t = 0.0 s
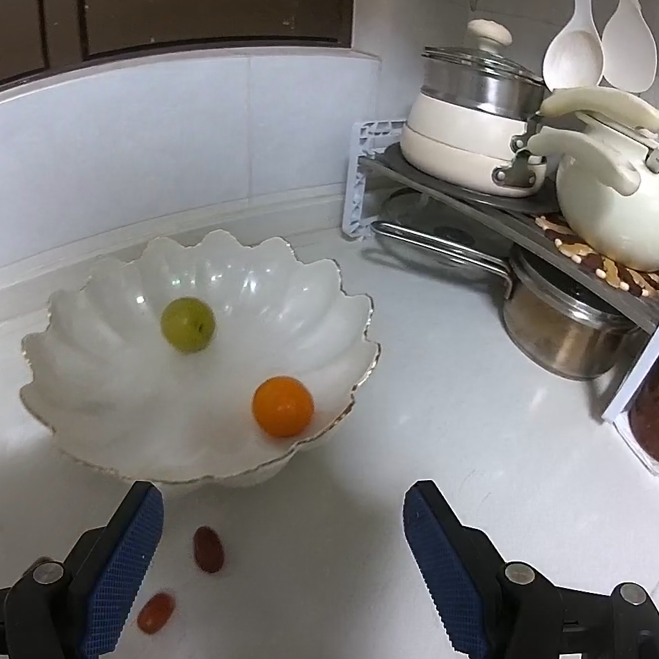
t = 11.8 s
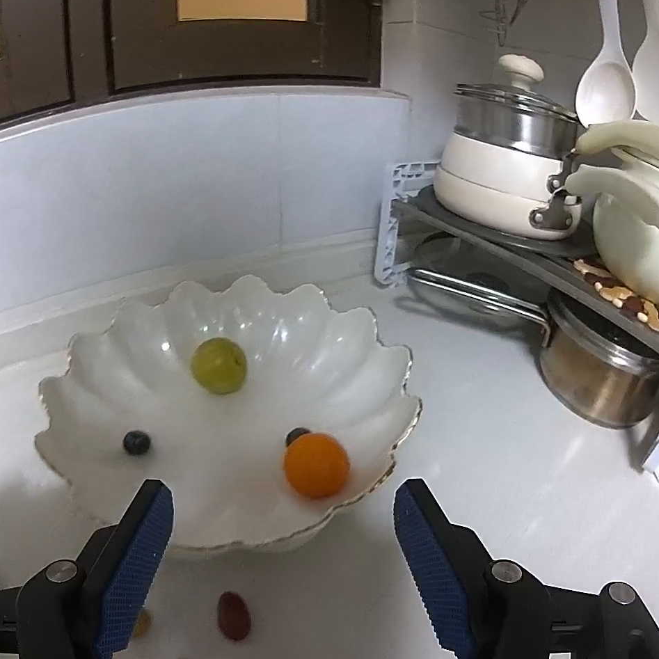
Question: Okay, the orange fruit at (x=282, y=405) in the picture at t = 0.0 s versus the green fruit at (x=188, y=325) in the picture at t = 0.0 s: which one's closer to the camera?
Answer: The orange fruit.

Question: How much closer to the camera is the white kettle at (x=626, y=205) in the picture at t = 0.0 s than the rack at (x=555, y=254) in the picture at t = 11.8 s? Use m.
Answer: 0.083 metres.

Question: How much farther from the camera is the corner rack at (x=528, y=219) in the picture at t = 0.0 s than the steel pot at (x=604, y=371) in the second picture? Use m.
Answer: 0.047 metres.

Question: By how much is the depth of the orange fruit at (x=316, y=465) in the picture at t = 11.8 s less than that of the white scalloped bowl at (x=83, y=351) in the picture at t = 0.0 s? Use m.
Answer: 0.081 metres.

